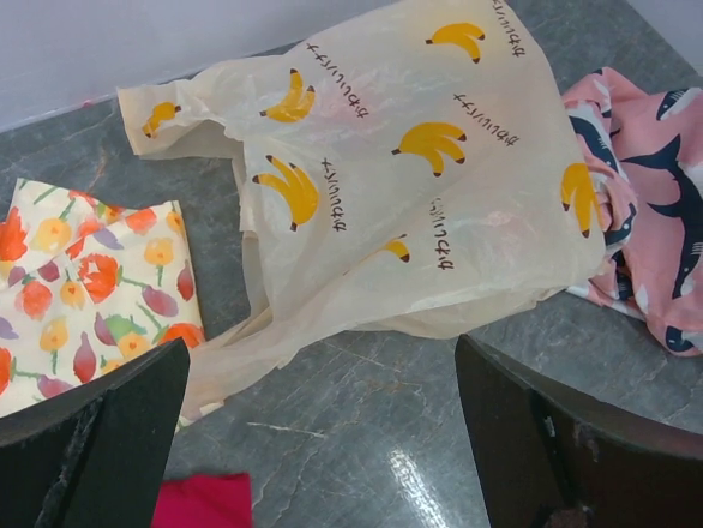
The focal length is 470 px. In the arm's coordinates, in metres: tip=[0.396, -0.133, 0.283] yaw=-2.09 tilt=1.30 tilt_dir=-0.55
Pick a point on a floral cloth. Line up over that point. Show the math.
Floral cloth: pixel (67, 288)
Where the gripper would land: (289, 443)
Offset right in the image ~ -0.187 m
Offset up in the image ~ 0.113 m
Image right, in the arm's axes = (cos(yaw), sin(yaw)) = (cos(-2.09), sin(-2.09)) = (-0.496, -0.868)
Image up, in the arm's axes = (-sin(yaw), cos(yaw)) = (0.868, -0.496)
Move = offset right * image right + offset up * image up = -0.187 * (-0.496, -0.868) + 0.113 * (0.868, -0.496) = (0.191, 0.106) m
New position = tip + move = (0.396, -0.133) + (0.191, 0.106) = (0.587, -0.027) m
Length of the move = sqrt(0.191**2 + 0.106**2) = 0.218 m
Lined up before moving (within 0.02 m)? 0.218 >= 0.02, so no
